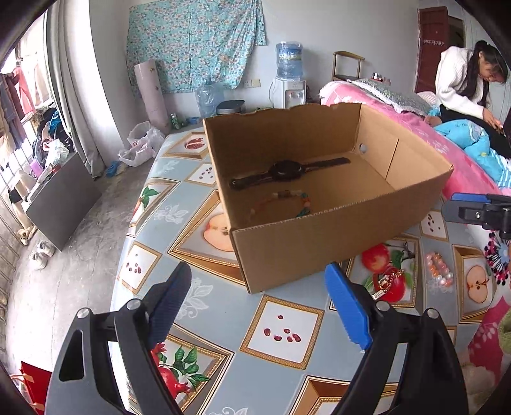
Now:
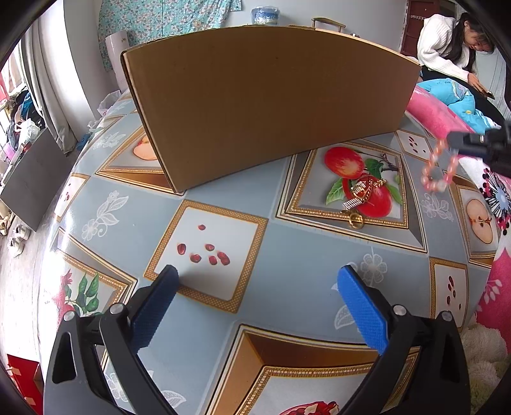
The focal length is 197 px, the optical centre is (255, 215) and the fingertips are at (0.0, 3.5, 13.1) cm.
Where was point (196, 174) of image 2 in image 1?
[272, 282]
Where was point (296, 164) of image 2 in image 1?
[342, 266]
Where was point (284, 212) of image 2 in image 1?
[334, 305]
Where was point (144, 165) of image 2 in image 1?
[220, 256]
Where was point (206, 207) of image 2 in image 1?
[281, 302]
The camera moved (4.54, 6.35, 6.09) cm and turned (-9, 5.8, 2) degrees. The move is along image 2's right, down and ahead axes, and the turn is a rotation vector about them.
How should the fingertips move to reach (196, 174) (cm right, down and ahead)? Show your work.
Match in image 1: (272, 282)
Lens distortion: small
Corrected for the turn = (272, 282) rotated by (9, -5.8, -2) degrees = (253, 249)
Parallax in y = 249 - 174 = 75 px
Pixels from centre = 249 - 215 = 34 px
Depth = (focal length * move down - pixels from centre * move ahead) / parallax = (197 * 6.35 - 34 * 6.09) / 75 = (1250.95 - 207.06) / 75 = 1043.89 / 75 = 13.9 cm
Right of the camera ~ -4.4 cm
Down from the camera ~ -3.0 cm
Offset = (right, down, depth) - fingertips = (-4.4, -3.0, 13.9) - (0.0, 3.5, 13.1) = (-4.4, -6.5, 0.8) cm
Between the fingers? no
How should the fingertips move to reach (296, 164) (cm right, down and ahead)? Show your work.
Match in image 1: (342, 266)
Lens distortion: too large to triangulate
Estimated depth ~ 16.3 cm
Right of the camera = (x - centre x) * depth / focal length = (296 - 255) * 16.3 / 197 = 3.4 cm
Down from the camera = (y - centre y) * depth / focal length = (164 - 215) * 16.3 / 197 = -4.2 cm
Offset = (right, down, depth) - fingertips = (3.4, -4.2, 16.3) - (0.0, 3.5, 13.1) = (3.4, -7.7, 3.2) cm
Between the fingers? no
